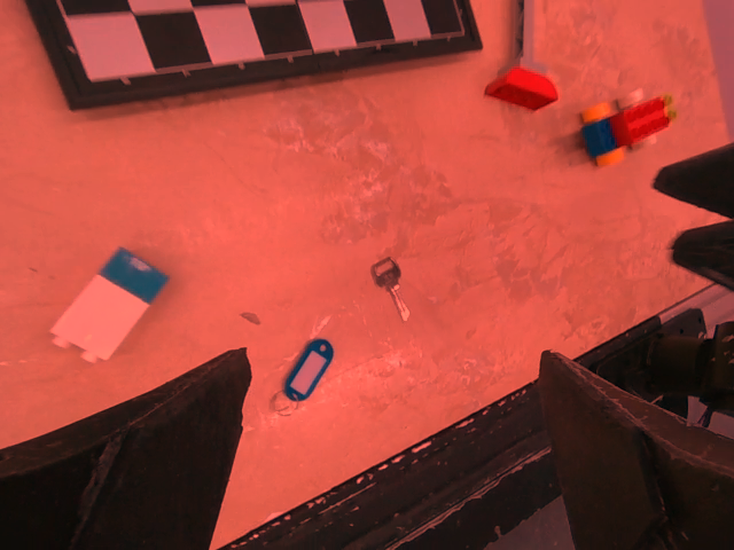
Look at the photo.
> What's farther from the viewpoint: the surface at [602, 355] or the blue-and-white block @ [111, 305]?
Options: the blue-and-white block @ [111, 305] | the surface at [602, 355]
the surface at [602, 355]
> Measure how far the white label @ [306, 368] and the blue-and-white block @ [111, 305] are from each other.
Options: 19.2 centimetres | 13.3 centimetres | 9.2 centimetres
13.3 centimetres
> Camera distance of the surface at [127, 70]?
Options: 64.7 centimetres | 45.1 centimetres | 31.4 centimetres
31.4 centimetres
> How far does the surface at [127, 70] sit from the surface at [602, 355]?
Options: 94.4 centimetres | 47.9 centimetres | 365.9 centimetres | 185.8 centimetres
47.9 centimetres
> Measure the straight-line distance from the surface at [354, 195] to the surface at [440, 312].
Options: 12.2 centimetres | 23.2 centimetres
12.2 centimetres
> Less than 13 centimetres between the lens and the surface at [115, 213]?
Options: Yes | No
No
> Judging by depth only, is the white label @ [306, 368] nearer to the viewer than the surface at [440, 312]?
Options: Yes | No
Yes
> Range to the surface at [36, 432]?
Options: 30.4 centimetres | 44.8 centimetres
30.4 centimetres
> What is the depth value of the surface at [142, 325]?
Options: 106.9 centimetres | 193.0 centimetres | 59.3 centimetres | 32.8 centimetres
32.8 centimetres
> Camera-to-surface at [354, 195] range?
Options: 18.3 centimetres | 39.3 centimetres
39.3 centimetres
